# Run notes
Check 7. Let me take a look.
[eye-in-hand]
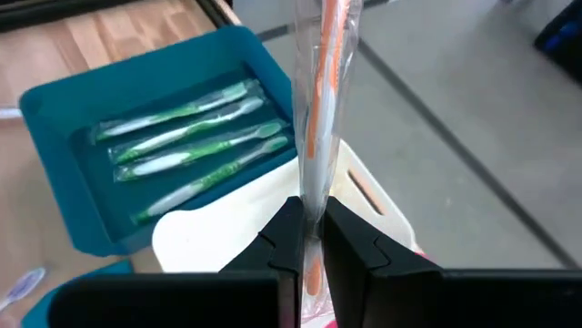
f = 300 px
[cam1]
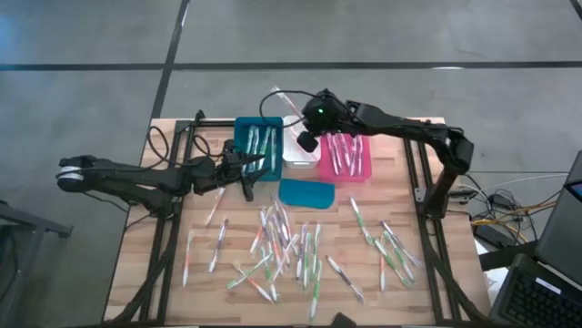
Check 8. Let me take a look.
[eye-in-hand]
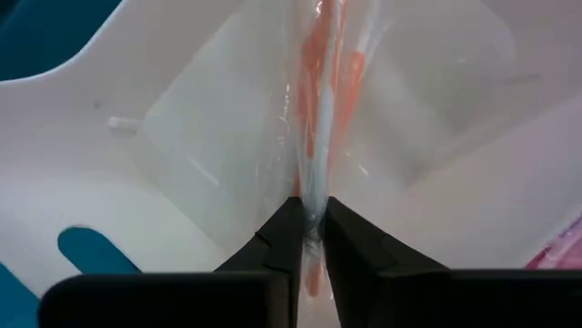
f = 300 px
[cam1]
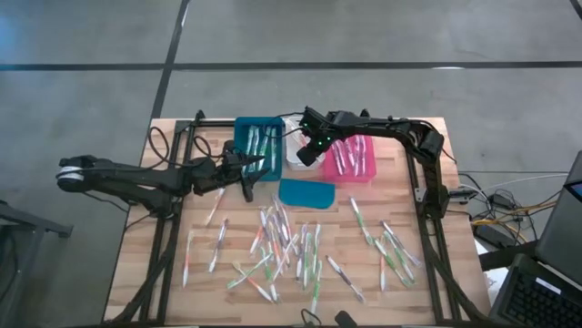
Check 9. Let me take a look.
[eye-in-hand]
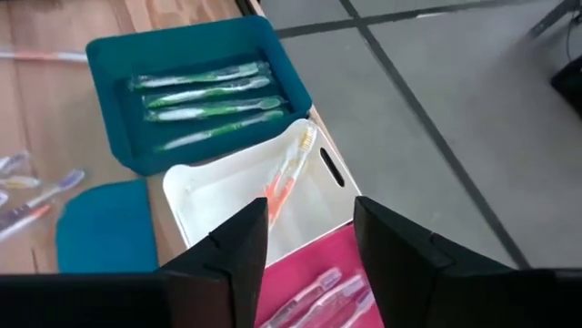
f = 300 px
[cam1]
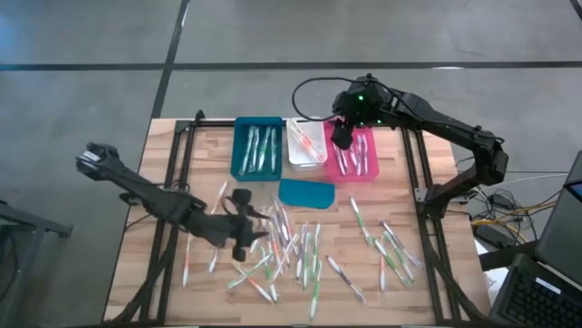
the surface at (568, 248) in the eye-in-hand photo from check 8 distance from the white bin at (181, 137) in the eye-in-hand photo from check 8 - 19.5 centimetres
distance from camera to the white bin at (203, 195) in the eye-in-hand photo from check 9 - 38.3 centimetres
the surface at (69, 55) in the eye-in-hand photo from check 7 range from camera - 38.9 centimetres
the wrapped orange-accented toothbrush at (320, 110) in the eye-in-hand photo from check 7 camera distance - 9.3 centimetres
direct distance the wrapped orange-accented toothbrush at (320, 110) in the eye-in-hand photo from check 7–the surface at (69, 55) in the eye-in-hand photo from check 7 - 44.1 centimetres
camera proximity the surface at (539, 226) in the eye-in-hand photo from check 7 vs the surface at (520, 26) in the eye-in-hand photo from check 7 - the surface at (539, 226) in the eye-in-hand photo from check 7
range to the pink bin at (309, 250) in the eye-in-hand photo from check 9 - 38.1 centimetres
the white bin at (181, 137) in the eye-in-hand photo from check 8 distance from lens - 15.6 centimetres
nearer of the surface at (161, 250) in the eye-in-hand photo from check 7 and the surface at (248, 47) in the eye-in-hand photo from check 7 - the surface at (161, 250) in the eye-in-hand photo from check 7
